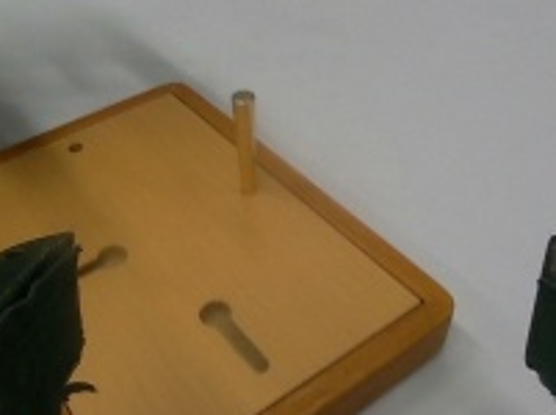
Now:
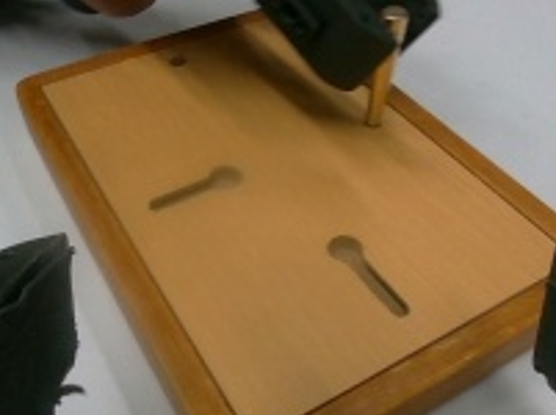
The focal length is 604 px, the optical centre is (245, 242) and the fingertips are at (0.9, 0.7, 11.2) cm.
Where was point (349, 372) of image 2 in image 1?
out of view
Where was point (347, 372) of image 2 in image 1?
out of view
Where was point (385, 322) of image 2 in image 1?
[247, 379]
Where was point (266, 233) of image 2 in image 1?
[146, 306]
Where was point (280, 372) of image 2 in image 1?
out of view
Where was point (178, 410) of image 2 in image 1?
out of view
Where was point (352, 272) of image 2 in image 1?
[220, 335]
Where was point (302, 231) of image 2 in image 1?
[178, 299]
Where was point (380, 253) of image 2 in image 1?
[246, 314]
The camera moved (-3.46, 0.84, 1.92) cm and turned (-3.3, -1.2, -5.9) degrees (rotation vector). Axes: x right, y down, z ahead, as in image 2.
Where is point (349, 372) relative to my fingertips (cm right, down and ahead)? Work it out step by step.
In image 1: out of view, so can't triangulate
Depth ≈ 14.1 cm
Right of the camera = (x - centre x) · depth / focal length = (349 - 245) · 14.1 / 604 = 2.4 cm
Down from the camera = (y - centre y) · depth / focal length = (372 - 242) · 14.1 / 604 = 3.0 cm
Offset = (right, down, depth) - fingertips = (2.4, 3.0, 14.1) - (0.9, 0.7, 11.2) = (1.5, 2.3, 2.9) cm
Would the fingertips close on that exact spot? no
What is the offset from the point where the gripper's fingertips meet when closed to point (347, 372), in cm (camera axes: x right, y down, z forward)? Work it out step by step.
In image 1: out of view, so can't triangulate
Depth ≈ 14.1 cm
Right of the camera = (x - centre x) · depth / focal length = (347 - 245) · 14.1 / 604 = 2.4 cm
Down from the camera = (y - centre y) · depth / focal length = (372 - 242) · 14.1 / 604 = 3.0 cm
Offset = (right, down, depth) - fingertips = (2.4, 3.0, 14.1) - (0.9, 0.7, 11.2) = (1.5, 2.3, 2.9) cm
Would the fingertips close on that exact spot? no
